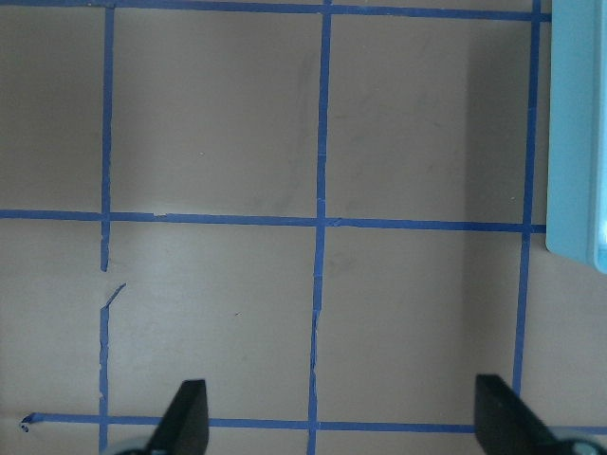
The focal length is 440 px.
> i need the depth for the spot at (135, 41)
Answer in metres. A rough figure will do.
~0.49 metres
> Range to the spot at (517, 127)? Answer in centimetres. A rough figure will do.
~50 centimetres
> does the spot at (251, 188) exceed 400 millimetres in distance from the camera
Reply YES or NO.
YES
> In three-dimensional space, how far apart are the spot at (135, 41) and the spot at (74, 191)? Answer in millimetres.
~184 millimetres
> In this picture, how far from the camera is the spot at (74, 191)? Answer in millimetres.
~503 millimetres
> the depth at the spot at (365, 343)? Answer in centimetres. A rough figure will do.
~52 centimetres
